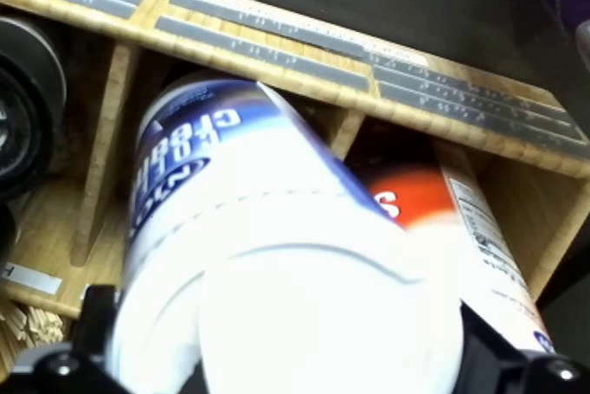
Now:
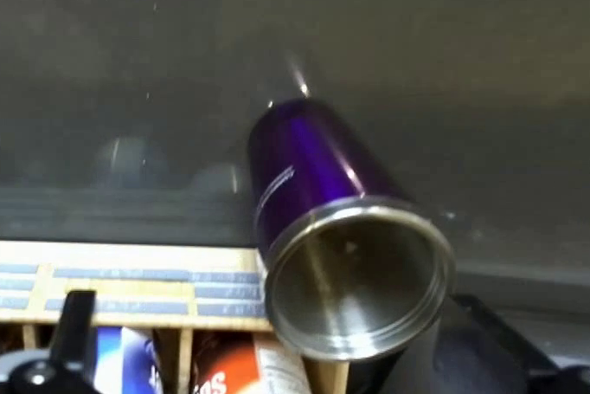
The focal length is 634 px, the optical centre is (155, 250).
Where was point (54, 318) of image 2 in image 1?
[168, 42]
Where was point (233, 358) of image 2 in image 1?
[407, 180]
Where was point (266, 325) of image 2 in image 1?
[482, 135]
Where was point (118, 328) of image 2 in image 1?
[257, 84]
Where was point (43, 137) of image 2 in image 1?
out of view
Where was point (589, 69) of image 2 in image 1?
out of view
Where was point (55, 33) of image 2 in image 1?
out of view
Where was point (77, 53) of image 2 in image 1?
out of view
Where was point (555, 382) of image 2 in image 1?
on the gripper
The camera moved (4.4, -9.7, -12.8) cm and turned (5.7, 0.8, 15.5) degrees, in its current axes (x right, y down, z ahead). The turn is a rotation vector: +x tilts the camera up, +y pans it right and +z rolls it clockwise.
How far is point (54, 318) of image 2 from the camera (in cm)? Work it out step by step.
Same point in image 1: (168, 42)
Lens distortion: small
Without the rotation = (168, 42) rotated by (-5.7, -0.8, -15.5) degrees = (113, 114)
Shift in y = 114 − 318 = -204 px
Pixels from centre = 114 − 250 = -136 px
Depth = (focal length × move down − pixels from centre × move ahead) / shift = (634 × (-9.7) − (-136) × (-12.8)) / (-204) = (-6149.8 − 1740.8) / (-204) = -7890.6 / (-204) = 38.7 cm
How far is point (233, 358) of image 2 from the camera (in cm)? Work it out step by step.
Same point in image 1: (407, 180)
Lens distortion: small
Without the rotation = (407, 180) rotated by (-5.7, -0.8, -15.5) degrees = (375, 180)
Shift in y = 180 − 358 = -178 px
Pixels from centre = 180 − 250 = -70 px
Depth = (focal length × move down − pixels from centre × move ahead) / shift = (634 × (-9.7) − (-70) × (-12.8)) / (-178) = (-6149.8 − 896) / (-178) = -7045.8 / (-178) = 39.6 cm
